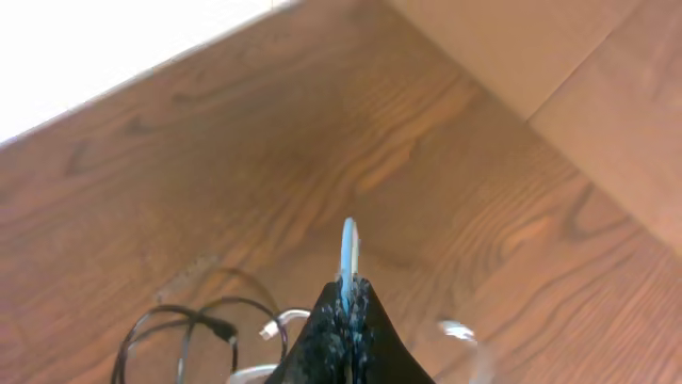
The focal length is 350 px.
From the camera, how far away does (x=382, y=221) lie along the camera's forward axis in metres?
0.45

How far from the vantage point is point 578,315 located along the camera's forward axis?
410mm

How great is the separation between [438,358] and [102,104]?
0.56m

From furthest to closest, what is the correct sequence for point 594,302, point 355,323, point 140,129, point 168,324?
point 140,129 > point 594,302 > point 168,324 > point 355,323

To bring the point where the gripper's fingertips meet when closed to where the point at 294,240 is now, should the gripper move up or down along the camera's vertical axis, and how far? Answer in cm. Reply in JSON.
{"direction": "down", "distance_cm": 2.7}

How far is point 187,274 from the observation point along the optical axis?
0.41m

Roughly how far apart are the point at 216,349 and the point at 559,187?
1.596 ft

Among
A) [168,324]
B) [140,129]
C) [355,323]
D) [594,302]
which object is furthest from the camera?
[140,129]

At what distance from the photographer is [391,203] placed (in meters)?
0.46

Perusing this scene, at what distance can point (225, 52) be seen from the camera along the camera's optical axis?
54.4 cm

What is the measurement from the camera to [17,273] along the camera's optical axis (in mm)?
398

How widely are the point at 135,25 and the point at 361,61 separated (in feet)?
1.04

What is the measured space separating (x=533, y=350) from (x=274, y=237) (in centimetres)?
33.0

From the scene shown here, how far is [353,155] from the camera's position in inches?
18.96

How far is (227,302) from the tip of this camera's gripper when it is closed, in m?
0.34

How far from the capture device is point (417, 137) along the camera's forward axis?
49.9 cm

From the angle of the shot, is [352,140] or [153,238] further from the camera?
[352,140]

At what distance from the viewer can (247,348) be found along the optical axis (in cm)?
37.9

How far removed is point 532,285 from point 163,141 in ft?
1.69

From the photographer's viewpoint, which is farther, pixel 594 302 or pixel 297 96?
pixel 297 96

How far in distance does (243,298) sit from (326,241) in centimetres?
11.7

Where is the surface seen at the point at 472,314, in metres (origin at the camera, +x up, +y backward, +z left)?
(-0.145, -0.405, -0.159)

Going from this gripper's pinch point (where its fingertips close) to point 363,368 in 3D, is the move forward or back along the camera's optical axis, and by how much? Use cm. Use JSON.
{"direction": "back", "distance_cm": 3.9}

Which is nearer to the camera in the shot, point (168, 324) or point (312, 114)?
point (168, 324)

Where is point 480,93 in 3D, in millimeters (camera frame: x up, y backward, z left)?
(151, -536, -221)

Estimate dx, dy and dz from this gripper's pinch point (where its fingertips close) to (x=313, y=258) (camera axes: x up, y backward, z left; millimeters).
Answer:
(-48, -328, 29)

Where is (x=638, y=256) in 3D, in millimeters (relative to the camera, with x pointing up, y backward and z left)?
(-85, -443, -389)
